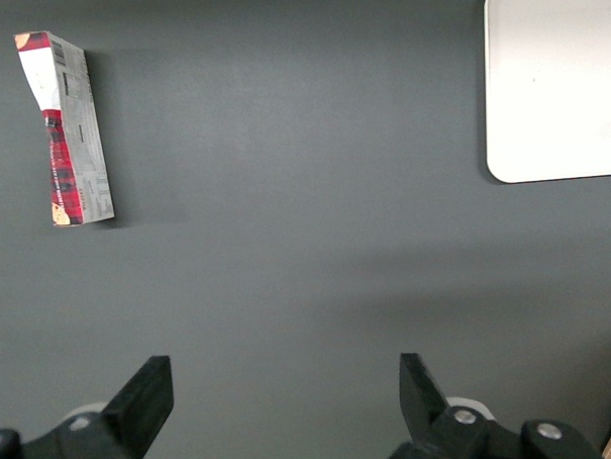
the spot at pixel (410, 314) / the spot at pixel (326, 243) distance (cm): 17
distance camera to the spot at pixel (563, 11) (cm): 51
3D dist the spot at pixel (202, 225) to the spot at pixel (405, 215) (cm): 30
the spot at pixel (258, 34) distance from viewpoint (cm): 54
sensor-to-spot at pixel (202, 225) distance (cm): 59
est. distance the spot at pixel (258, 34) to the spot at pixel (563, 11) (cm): 41
